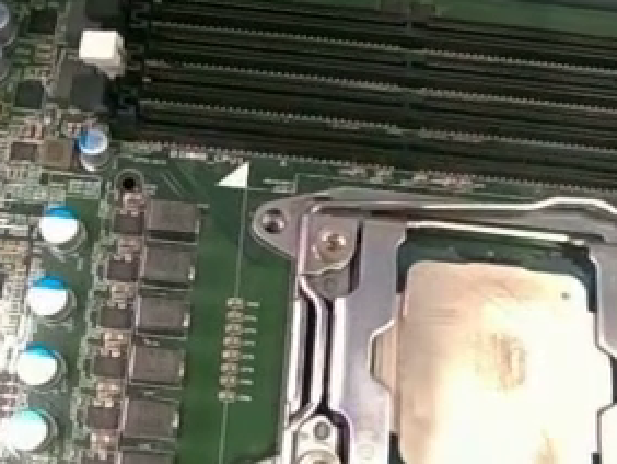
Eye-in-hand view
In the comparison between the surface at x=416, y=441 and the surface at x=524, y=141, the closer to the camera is the surface at x=416, y=441.
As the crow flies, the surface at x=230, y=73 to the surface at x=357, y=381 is 7.4 centimetres.
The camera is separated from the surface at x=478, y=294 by 18.3 centimetres.
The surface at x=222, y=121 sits 19.1 centimetres from the camera.
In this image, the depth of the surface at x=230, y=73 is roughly 19.6 centimetres.
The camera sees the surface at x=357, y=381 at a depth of 17.7 centimetres.
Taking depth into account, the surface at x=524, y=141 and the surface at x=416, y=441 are 7.3 centimetres apart.
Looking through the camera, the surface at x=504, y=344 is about 18.1 centimetres away.
